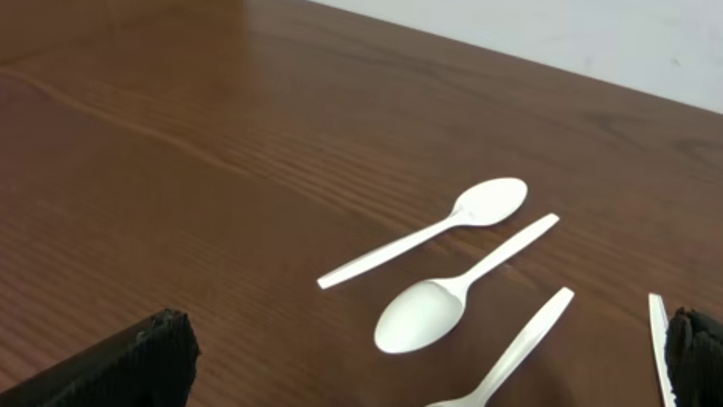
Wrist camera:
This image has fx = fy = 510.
(1) is the white utensil seen at (658, 308) left of the jaws
Solution: No
(2) What's the horizontal offset of the spoon seen at (489, 201) from the tool tip in this view?
Solution: Right by 4.7 cm
(3) How far off is the spoon seen at (489, 201) from whoever took this picture?
Solution: 36.9 cm
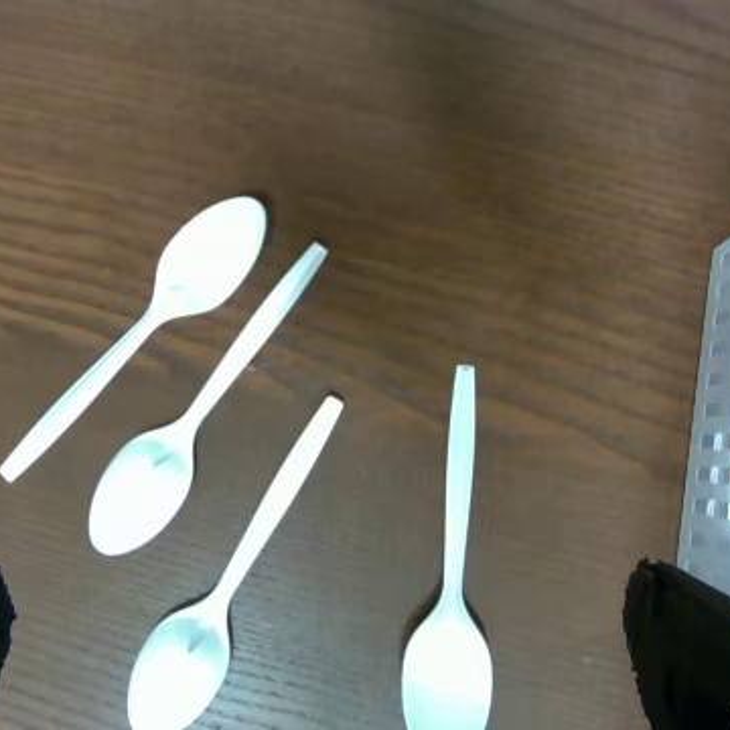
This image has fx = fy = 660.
(4) is the white spoon seen at (447, 658) left of the jaws
Solution: No
(5) How far off is the white spoon seen at (447, 658) from whoever took this picture?
Solution: 28.2 cm
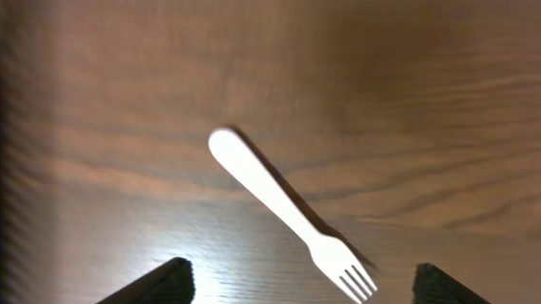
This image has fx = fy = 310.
(6) is the white fork seen at (335, 259) left of the jaws
Solution: No
(7) How far off is the pale utensil handle seen at (232, 152) from whoever took this picture?
Solution: 22.5 cm
